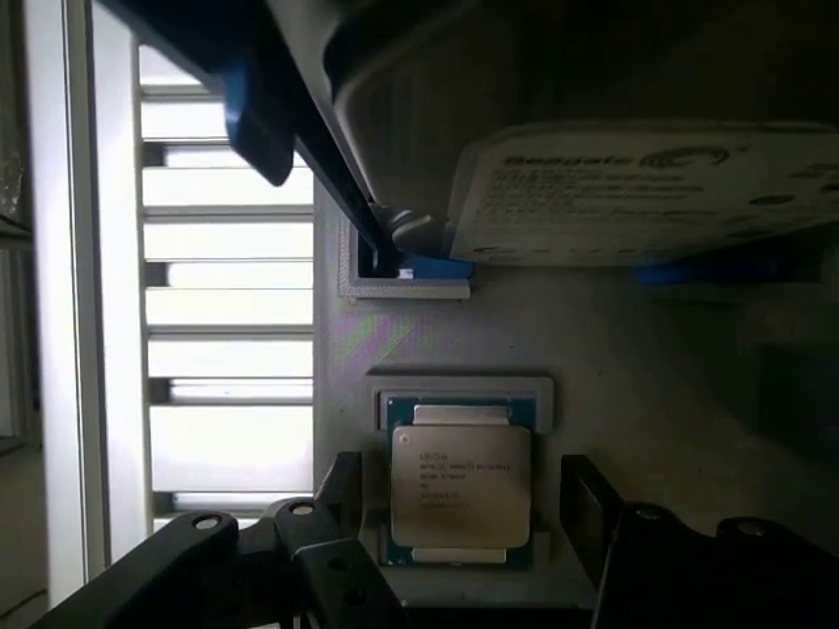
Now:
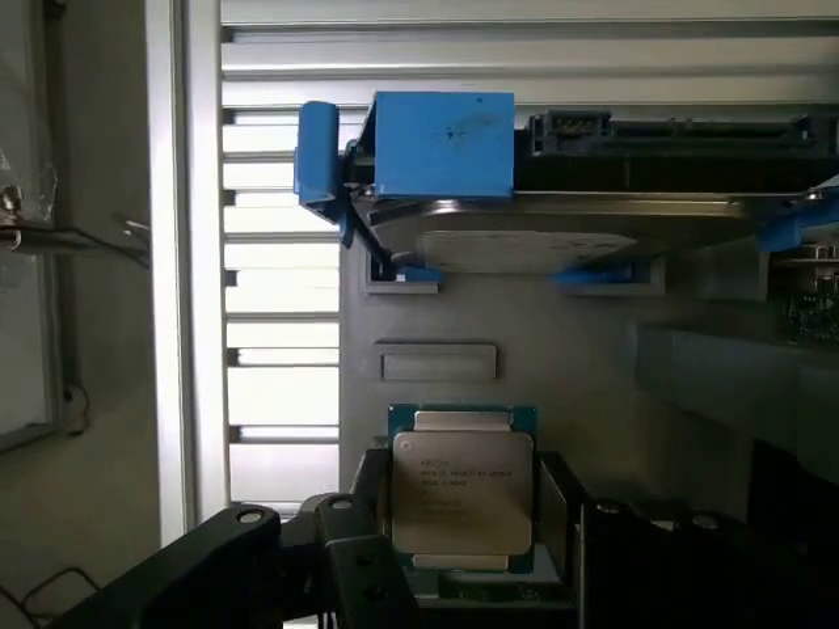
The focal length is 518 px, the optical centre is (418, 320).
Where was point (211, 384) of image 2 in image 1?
[126, 425]
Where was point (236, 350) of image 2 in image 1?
[164, 381]
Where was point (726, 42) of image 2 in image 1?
out of view
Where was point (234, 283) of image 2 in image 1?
[160, 283]
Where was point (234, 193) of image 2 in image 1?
[159, 149]
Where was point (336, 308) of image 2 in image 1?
[306, 318]
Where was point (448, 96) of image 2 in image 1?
out of view
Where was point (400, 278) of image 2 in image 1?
[405, 274]
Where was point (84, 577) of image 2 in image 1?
hidden
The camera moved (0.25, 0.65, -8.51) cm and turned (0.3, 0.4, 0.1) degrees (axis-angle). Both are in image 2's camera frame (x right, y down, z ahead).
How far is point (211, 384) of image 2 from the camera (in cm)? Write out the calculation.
Same point in image 1: (126, 425)
Lens distortion: small
Without the rotation = (126, 425) rotated by (-0.3, -0.4, -0.1) degrees = (121, 429)
Shift in x = 121 - 211 = -90 px
Pixels from centre = 121 - 418 = -297 px
Depth = (focal length * move right - pixels from centre * move ahead) / shift = (518 * 0.25 - (-297) * (-8.51)) / (-90) = (129.5 - 2527.47) / (-90) = -2397.97 / (-90) = 26.6 cm
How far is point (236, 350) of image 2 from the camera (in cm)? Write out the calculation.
Same point in image 1: (164, 381)
Lens distortion: small
Without the rotation = (164, 381) rotated by (-0.3, -0.4, -0.1) degrees = (159, 384)
Shift in x = 159 - 236 = -77 px
Pixels from centre = 159 - 418 = -259 px
Depth = (focal length * move right - pixels from centre * move ahead) / shift = (518 * 0.25 - (-259) * (-8.51)) / (-77) = (129.5 - 2204.09) / (-77) = -2074.59 / (-77) = 26.9 cm
